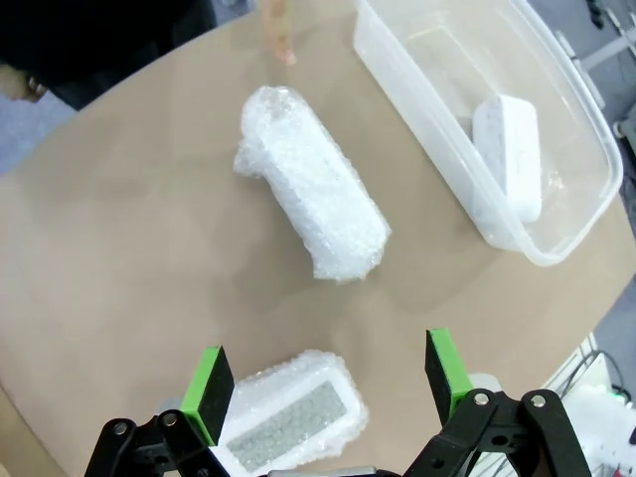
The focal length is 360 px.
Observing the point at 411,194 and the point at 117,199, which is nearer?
the point at 117,199

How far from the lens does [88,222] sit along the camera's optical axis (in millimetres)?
323

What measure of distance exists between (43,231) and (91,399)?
0.193 metres

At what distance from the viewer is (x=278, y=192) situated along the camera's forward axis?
313 mm

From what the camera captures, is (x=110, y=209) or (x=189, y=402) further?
(x=110, y=209)

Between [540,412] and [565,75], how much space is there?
1.329 ft

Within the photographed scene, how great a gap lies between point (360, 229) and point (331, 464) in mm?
270

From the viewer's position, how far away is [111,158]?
12.93 inches

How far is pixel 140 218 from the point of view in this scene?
0.332 m

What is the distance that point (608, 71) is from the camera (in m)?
1.619

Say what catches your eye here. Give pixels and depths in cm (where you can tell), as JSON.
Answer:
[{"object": "clear plastic bin", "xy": [416, 119]}, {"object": "bare white clock", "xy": [510, 159], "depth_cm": 32.0}]

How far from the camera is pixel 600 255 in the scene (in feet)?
1.405

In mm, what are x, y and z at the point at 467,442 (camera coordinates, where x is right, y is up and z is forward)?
(37, -51, 78)

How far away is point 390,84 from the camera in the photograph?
0.348m

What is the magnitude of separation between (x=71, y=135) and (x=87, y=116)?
2.9 cm

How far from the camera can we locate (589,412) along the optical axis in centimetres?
49.3

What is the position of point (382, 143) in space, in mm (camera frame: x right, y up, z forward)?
(64, 109, 376)

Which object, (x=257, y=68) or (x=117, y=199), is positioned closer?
(x=117, y=199)
